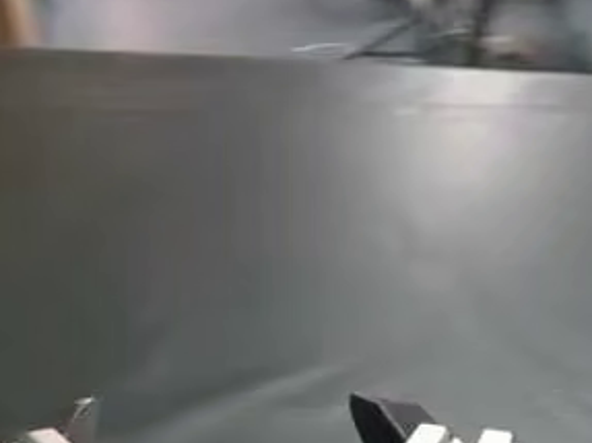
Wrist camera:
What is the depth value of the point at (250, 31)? About 289.2 cm
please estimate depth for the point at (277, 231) About 39.1 cm
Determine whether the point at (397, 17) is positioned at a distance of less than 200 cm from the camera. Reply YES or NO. NO
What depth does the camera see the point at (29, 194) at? About 41.4 cm
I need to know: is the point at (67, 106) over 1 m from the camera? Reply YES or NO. NO
